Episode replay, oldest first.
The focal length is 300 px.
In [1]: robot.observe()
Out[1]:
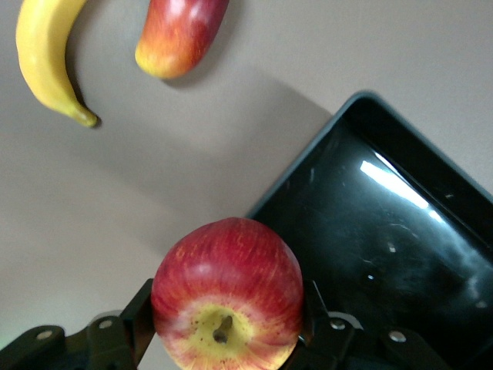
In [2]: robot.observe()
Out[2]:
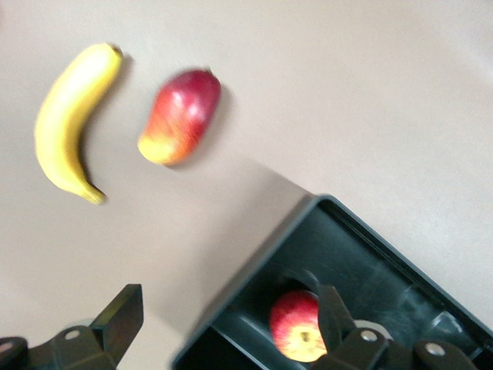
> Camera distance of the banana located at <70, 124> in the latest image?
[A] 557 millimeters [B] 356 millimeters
B
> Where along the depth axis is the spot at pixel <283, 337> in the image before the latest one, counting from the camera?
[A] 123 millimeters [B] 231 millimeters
A
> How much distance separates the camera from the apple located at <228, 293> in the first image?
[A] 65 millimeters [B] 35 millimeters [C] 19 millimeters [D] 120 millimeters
D
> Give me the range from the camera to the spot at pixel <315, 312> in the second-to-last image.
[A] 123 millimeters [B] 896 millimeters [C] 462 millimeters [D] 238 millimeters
A
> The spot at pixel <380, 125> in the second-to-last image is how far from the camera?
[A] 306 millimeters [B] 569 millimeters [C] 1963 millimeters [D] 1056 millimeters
A
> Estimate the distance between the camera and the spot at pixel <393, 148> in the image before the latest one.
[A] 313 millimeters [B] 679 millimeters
A
